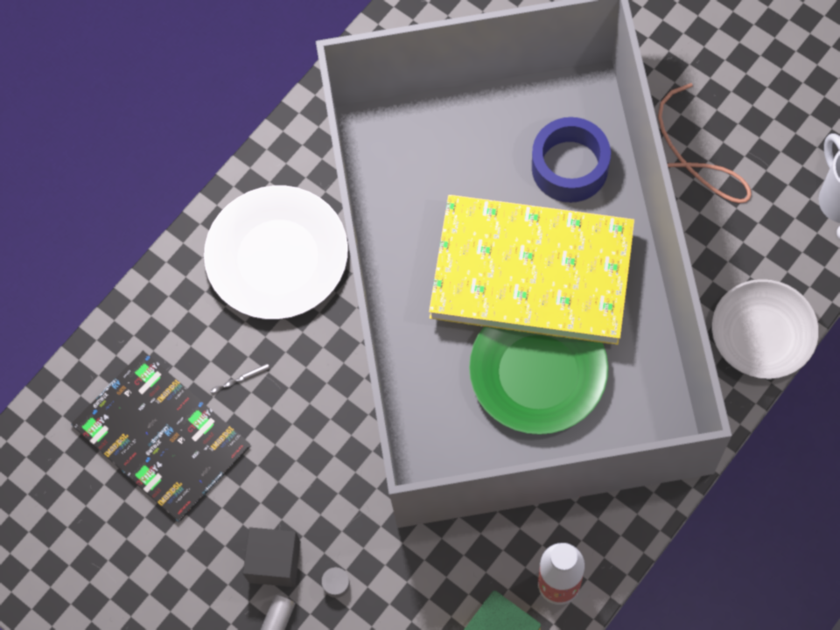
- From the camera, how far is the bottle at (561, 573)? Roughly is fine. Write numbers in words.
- One hundred ninety-three centimetres
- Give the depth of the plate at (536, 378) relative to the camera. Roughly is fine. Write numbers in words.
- Two hundred fifteen centimetres
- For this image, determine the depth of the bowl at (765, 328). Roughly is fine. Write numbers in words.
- Two hundred sixteen centimetres
